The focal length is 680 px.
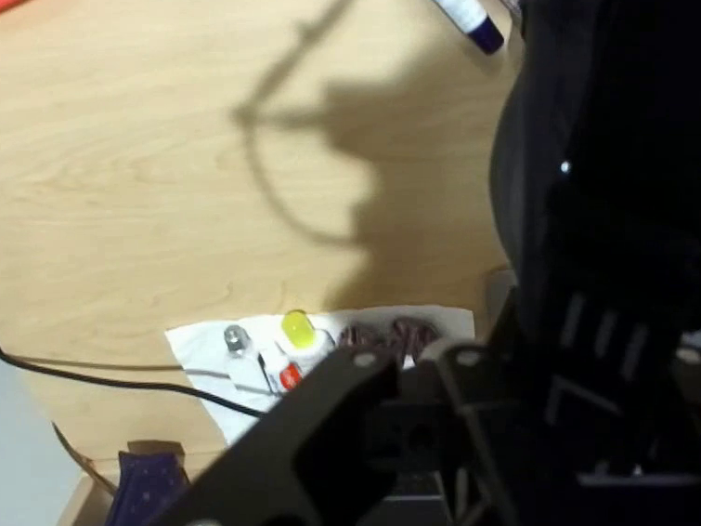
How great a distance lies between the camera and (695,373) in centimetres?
11.9

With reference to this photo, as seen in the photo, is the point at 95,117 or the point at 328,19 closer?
the point at 328,19

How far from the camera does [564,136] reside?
104 millimetres

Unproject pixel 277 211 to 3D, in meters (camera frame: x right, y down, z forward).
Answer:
(-0.057, -0.041, 0.545)

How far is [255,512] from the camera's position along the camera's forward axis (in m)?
0.090

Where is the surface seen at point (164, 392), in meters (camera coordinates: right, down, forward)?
(-0.179, 0.126, 0.685)

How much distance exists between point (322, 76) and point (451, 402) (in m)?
0.395

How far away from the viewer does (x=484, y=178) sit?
504 millimetres

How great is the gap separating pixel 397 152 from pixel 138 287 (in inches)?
10.29

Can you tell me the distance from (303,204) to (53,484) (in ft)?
2.742

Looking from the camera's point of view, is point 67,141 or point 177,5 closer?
point 177,5

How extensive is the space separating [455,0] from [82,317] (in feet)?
1.408

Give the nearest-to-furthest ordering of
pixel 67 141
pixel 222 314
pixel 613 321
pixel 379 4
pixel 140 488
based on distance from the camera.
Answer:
pixel 613 321 < pixel 379 4 < pixel 67 141 < pixel 222 314 < pixel 140 488

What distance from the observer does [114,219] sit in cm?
57.0

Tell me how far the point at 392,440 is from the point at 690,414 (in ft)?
0.161

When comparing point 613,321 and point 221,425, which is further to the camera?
point 221,425

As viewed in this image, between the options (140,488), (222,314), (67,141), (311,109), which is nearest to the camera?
(311,109)

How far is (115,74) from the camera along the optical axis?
49.6 centimetres

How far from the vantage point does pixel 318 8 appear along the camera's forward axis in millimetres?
449

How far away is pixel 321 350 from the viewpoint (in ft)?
2.004

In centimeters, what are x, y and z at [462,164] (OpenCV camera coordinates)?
(8.4, -7.3, 50.0)

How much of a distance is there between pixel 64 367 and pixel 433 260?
1.228 ft

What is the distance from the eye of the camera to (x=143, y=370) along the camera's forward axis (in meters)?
0.668
